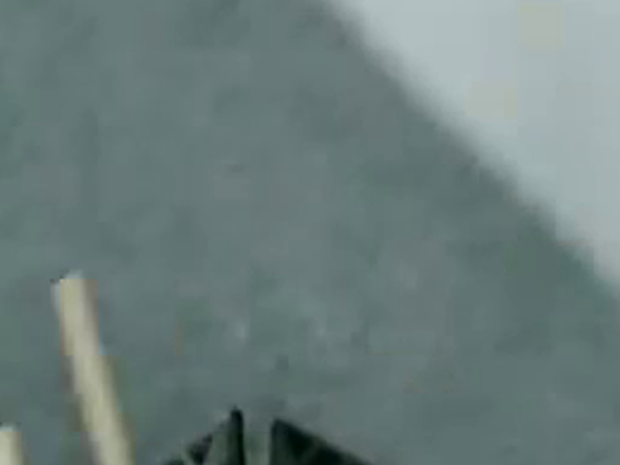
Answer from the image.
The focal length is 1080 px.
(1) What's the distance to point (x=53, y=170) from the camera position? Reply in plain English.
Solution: It's about 27.9 centimetres away.
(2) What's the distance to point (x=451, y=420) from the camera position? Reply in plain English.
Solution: It's about 30.8 centimetres away.
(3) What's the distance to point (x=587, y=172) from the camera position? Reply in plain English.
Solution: It's about 38.2 centimetres away.
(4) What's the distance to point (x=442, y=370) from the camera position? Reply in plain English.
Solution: It's about 31.3 centimetres away.
